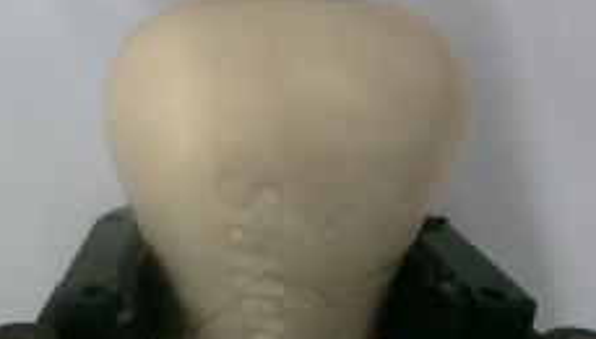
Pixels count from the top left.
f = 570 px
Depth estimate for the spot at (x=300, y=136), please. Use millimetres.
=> 65 mm
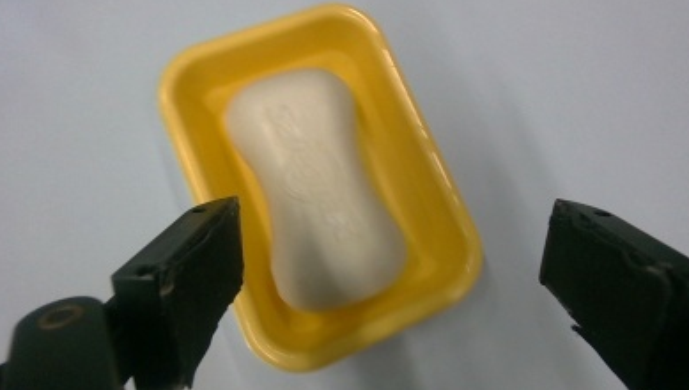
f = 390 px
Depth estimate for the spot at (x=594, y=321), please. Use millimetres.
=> 76 mm
